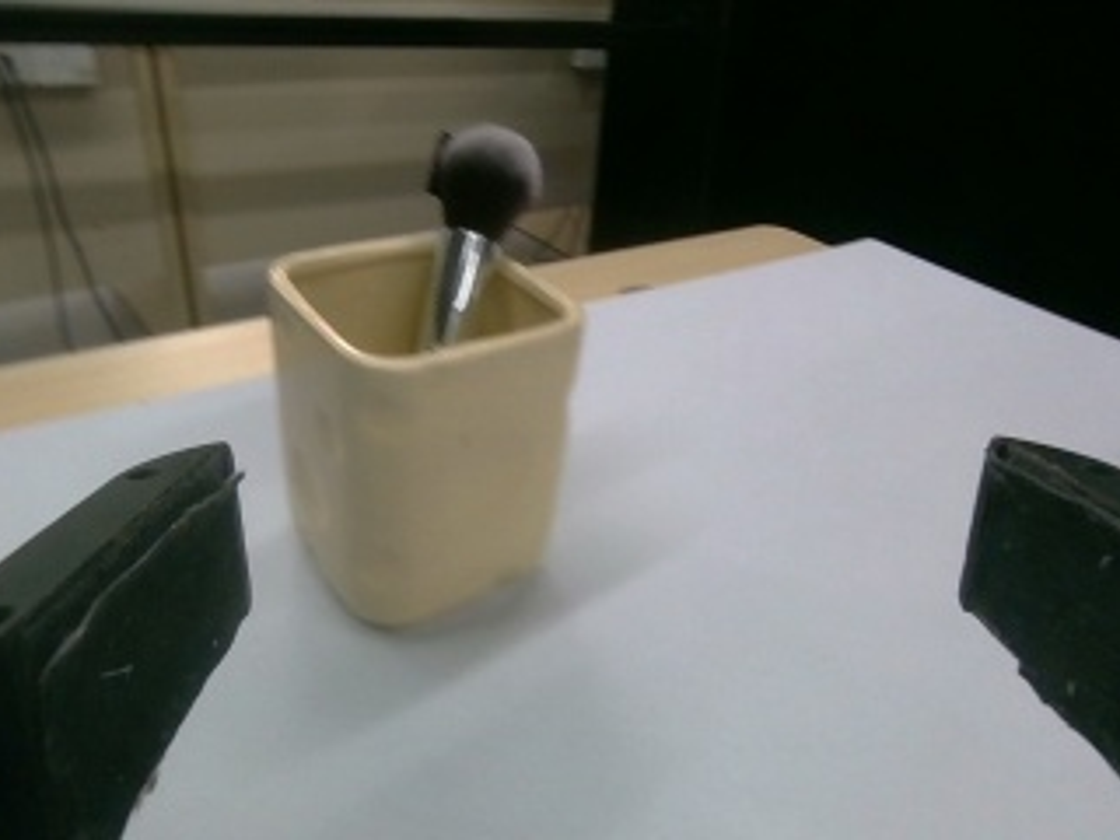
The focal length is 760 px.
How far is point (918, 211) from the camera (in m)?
1.14
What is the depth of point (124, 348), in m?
0.43
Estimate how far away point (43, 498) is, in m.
0.30
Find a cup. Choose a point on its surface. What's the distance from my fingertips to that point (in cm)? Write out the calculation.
Where the fingertips would meet: at (594, 470), depth ~ 11.4 cm
Cup: at (421, 428), depth ~ 21.2 cm
Ahead = object depth - fingertip depth = 21.2 - 11.4 = 9.8 cm
Right of the fingertips ~ -4.0 cm
Down from the fingertips ~ -0.5 cm
Straight-line distance = sqrt(ahead**2 + right**2 + down**2) = sqrt(9.8**2 + (-4.0)**2 + (-0.5)**2) = 10.6 cm
